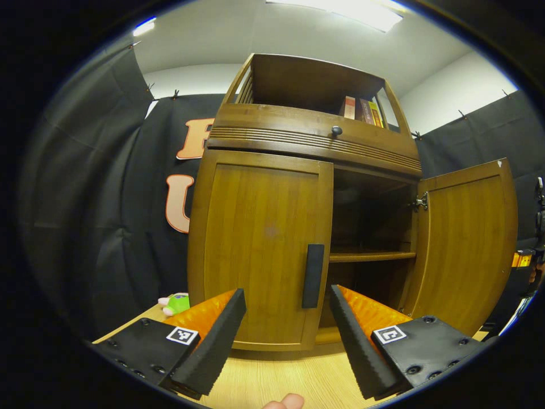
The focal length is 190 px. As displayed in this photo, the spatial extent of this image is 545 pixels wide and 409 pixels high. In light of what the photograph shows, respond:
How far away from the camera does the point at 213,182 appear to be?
34.0cm

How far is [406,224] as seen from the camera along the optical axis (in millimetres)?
429

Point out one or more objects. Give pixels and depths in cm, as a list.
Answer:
- small green toy [175,302]: 48.2 cm
- black handle [314,275]: 29.3 cm
- wooden shoe cabinet [259,250]: 33.0 cm

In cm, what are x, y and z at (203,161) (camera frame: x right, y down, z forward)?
(-14.2, -10.0, 34.4)

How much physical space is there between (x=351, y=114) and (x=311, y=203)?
50.0 cm

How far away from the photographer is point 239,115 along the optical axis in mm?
383

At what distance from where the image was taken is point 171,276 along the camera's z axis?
79.5cm

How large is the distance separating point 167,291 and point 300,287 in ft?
2.916

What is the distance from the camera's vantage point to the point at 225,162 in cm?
34.8

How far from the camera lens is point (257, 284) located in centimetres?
31.9

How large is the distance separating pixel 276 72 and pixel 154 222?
1.008 metres

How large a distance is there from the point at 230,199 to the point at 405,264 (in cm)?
51.3

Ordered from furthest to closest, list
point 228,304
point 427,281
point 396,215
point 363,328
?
point 396,215
point 427,281
point 228,304
point 363,328

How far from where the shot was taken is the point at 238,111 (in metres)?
0.387

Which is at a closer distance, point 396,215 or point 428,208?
point 428,208

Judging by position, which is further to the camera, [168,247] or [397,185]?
[168,247]

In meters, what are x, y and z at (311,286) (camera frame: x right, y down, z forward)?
(0.068, 0.168, 0.290)

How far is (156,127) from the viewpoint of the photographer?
33.02 inches
